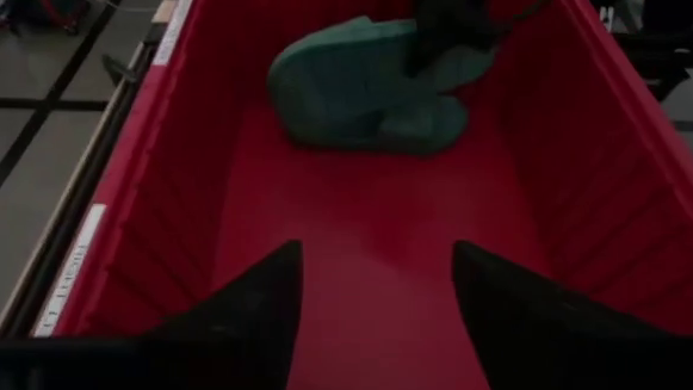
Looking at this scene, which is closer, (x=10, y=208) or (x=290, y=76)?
(x=290, y=76)

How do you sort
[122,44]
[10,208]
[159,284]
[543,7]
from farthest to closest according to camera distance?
1. [122,44]
2. [10,208]
3. [543,7]
4. [159,284]

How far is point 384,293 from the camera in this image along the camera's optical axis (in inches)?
16.83

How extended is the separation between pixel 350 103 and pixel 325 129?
0.057m

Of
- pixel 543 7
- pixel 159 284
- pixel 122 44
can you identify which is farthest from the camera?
pixel 122 44

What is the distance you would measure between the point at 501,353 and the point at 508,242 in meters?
0.416

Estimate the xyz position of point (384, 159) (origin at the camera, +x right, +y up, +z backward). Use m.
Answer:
(0.053, 0.050, -0.538)

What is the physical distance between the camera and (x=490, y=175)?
519 mm

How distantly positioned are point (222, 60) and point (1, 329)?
1.231 feet

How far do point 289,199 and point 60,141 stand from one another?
168.2 centimetres

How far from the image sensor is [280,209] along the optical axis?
488 mm

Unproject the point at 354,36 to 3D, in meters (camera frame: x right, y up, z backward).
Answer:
(0.008, 0.157, -0.381)

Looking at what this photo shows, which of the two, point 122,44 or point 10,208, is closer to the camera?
point 10,208

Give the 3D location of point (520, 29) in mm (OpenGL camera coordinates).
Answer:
(216, 205, -476)

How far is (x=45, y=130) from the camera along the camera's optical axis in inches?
67.02

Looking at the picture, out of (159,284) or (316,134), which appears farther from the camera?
(316,134)

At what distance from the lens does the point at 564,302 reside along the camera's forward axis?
0.227ft

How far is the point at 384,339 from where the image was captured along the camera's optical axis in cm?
39.9

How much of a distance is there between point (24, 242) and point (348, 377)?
154.0 centimetres

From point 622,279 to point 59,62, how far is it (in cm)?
252.0

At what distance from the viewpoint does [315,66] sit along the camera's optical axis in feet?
1.331

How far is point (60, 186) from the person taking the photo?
152.6 cm

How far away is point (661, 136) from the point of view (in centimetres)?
30.1
